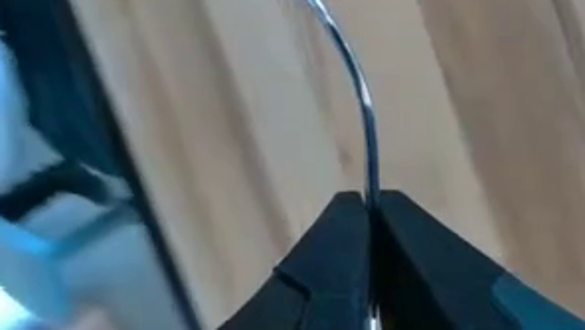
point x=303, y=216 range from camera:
0.24 meters
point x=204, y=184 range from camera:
0.28 meters
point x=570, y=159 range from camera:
0.16 meters
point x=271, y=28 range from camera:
0.21 meters
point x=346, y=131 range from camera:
0.21 meters
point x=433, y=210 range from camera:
0.20 meters
